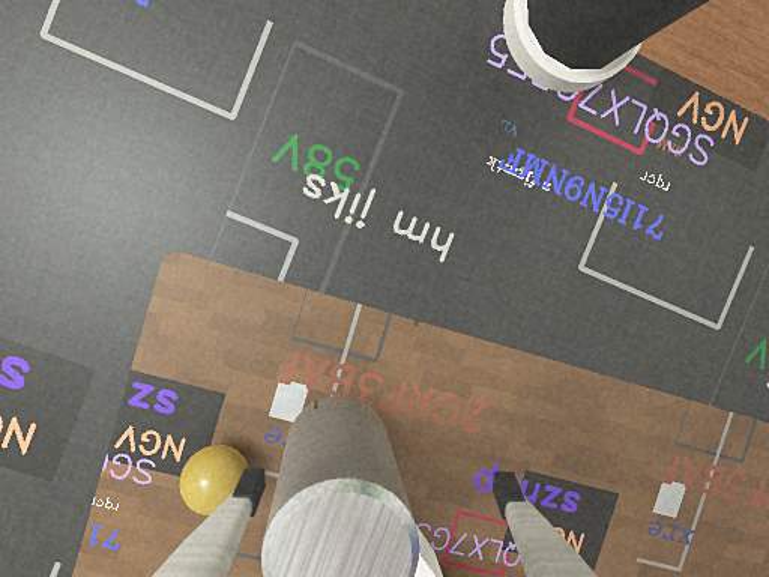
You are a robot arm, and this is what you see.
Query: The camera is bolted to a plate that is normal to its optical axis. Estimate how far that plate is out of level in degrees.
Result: 8
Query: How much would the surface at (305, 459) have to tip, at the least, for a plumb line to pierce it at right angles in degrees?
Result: 90
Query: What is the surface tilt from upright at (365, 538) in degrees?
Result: 90
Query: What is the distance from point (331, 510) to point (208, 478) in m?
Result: 0.11
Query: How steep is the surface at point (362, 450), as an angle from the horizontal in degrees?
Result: 90
